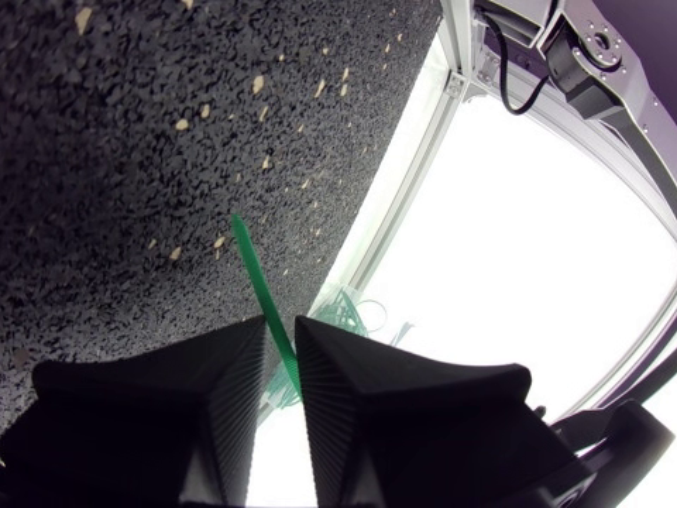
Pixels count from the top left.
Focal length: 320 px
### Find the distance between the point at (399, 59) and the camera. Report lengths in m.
roughly 0.175 metres

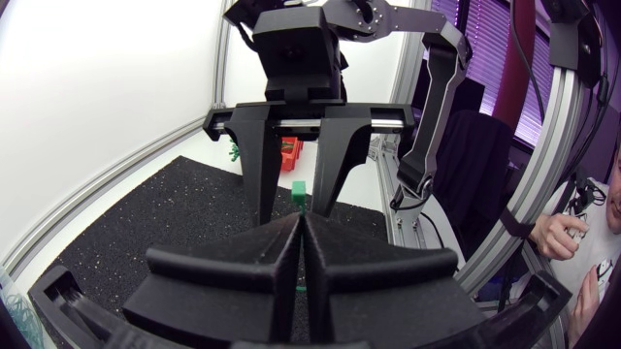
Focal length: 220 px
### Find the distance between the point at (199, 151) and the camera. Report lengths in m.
roughly 0.655 metres

